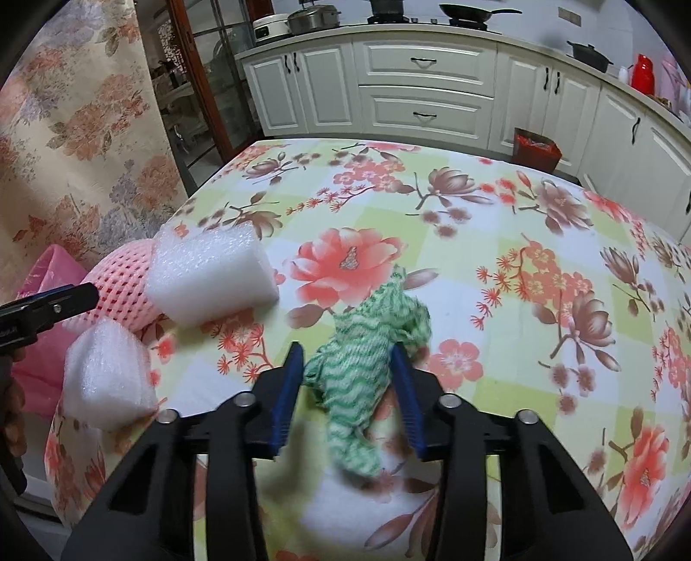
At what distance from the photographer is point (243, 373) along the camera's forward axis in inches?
5.89

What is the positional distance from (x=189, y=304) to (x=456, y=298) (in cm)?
17.2

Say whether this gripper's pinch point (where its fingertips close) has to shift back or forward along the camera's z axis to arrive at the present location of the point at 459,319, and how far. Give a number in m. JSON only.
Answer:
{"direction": "forward", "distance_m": 0.022}

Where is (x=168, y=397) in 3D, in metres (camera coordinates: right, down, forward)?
(-0.125, 0.079, 0.144)

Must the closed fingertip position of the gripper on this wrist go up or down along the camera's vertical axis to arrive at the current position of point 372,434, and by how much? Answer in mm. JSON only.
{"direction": "down", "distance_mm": 39}

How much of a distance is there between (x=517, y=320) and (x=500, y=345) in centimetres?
2.3

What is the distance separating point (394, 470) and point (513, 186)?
267 mm

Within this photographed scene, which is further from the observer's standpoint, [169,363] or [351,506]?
[169,363]

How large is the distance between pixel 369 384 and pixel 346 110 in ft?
5.354

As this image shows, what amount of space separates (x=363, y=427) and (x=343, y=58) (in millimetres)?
1597

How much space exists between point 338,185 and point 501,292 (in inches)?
6.98

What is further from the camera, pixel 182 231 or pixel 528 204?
pixel 182 231

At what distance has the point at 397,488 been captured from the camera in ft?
0.332

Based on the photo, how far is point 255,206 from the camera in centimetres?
25.2

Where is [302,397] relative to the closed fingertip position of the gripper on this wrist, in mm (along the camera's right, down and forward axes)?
(-25, 25, 7)

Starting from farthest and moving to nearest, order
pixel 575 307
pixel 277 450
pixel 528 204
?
pixel 528 204 → pixel 575 307 → pixel 277 450

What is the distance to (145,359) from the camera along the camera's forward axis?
157 mm

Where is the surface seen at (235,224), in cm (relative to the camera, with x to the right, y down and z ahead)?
(-10.9, -6.0, 23.9)

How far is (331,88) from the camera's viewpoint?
1236 mm

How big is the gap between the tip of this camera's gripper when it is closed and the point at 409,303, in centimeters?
4.1

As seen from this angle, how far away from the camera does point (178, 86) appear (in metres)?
1.529

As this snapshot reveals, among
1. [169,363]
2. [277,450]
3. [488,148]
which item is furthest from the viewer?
[488,148]

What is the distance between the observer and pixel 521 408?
0.112 m

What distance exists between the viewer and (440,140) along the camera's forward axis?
4.197 feet

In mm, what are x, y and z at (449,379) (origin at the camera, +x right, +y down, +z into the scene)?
(56, 51, 131)

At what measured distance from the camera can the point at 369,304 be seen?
13.2 cm

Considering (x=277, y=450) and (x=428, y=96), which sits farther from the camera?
(x=428, y=96)
